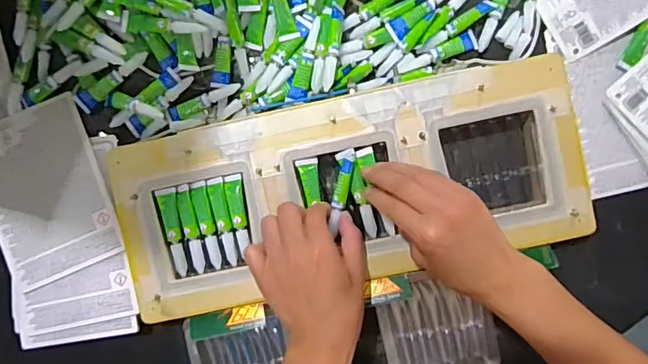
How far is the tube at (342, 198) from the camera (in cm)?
46.3
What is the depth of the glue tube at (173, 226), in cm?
47.8
